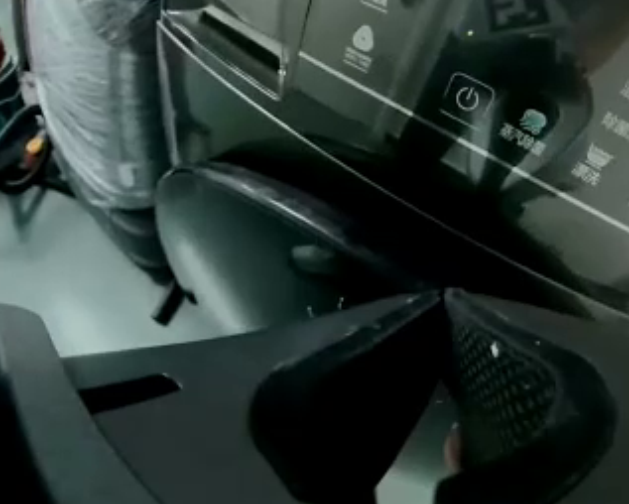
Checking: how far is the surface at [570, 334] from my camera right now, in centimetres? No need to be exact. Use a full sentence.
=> The estimated depth of the surface at [570, 334] from the camera is 7 cm.
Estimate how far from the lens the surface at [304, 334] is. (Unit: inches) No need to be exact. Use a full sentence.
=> In camera coordinates, the surface at [304, 334] has a depth of 4 in.
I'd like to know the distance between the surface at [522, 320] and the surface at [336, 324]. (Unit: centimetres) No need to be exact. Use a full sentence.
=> From the surface at [522, 320] to the surface at [336, 324] it is 6 cm.
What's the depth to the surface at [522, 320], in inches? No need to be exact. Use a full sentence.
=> The z-distance from the camera to the surface at [522, 320] is 3 in.
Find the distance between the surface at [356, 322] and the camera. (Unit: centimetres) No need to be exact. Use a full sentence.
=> The z-distance from the camera to the surface at [356, 322] is 10 cm.
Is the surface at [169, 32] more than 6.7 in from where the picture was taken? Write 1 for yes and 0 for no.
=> 1
